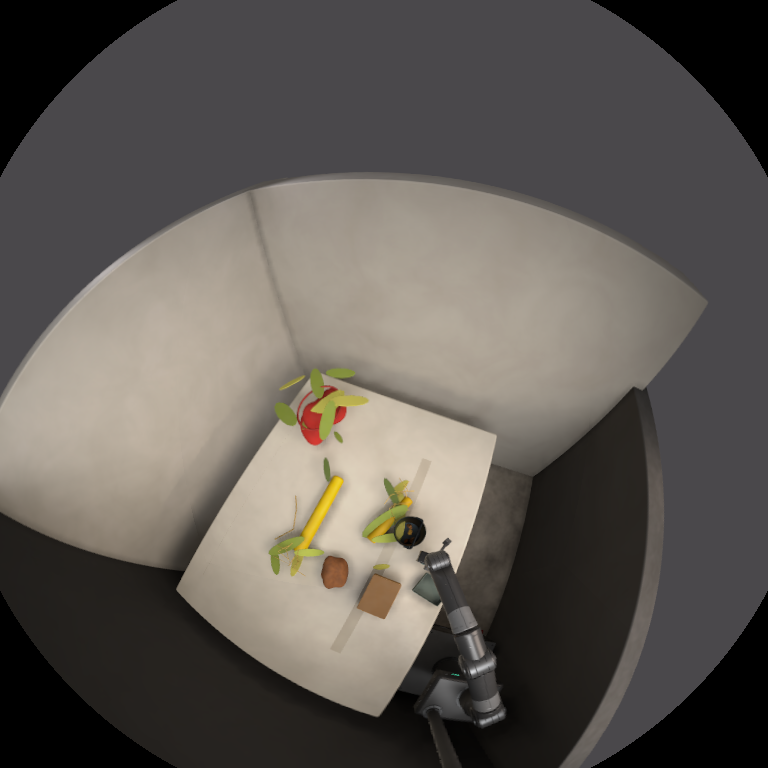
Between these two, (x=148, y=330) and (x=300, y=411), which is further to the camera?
(x=300, y=411)

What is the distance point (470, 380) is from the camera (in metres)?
1.442

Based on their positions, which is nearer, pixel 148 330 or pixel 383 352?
pixel 148 330

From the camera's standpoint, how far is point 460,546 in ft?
3.439

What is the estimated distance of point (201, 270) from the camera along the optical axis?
38.71 inches

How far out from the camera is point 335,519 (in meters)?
1.148

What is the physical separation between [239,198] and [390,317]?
1.063 meters

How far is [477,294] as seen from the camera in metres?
1.035

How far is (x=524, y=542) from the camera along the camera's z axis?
59.68 inches

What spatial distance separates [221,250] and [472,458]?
1.725 metres

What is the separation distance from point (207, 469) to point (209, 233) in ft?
4.596

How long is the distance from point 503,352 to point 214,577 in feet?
6.197

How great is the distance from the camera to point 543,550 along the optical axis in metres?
1.207

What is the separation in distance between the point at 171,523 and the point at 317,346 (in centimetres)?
160.9

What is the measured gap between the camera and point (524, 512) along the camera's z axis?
1.755m

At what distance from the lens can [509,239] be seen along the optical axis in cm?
79.4

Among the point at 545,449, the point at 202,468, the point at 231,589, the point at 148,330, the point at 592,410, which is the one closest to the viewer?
the point at 148,330

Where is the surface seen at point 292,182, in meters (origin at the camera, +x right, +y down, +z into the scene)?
(-0.439, -0.967, 0.949)

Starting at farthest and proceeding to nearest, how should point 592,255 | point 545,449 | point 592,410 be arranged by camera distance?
1. point 545,449
2. point 592,410
3. point 592,255

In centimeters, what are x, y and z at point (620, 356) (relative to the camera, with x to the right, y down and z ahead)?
(109.4, -12.7, 86.4)

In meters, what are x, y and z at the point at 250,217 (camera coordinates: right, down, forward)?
(-0.731, -0.912, 1.110)

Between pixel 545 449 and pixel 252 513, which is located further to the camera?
pixel 545 449

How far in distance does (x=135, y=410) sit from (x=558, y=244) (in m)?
1.905
